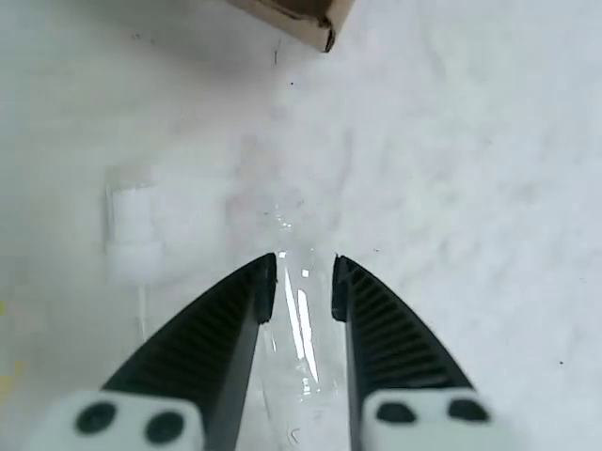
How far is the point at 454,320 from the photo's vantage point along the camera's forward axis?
20.4 cm

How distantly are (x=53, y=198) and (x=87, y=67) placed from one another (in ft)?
0.19

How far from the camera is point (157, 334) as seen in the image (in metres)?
0.10

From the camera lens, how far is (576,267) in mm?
194

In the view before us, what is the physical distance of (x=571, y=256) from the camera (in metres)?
0.19

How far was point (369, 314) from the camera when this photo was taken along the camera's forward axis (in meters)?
0.12

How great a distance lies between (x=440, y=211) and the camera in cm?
19.3

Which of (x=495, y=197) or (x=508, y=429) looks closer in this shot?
(x=508, y=429)

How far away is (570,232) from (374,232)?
0.289ft

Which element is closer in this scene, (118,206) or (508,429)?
(508,429)

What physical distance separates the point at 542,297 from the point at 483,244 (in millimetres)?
37

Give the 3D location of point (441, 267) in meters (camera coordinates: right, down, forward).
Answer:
(0.062, 0.020, 0.199)

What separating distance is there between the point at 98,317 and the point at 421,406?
169mm

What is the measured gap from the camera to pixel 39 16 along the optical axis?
0.17 metres

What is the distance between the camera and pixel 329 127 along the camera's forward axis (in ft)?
0.60

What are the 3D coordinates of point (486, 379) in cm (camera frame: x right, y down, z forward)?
(8.6, 7.4, 20.6)

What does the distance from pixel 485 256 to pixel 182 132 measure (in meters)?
0.15

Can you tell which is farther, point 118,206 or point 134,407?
point 118,206

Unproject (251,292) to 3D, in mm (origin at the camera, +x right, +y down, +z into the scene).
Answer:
(-16, 19, 119)

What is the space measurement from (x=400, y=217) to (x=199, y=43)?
0.373 feet

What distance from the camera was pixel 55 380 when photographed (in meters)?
0.21
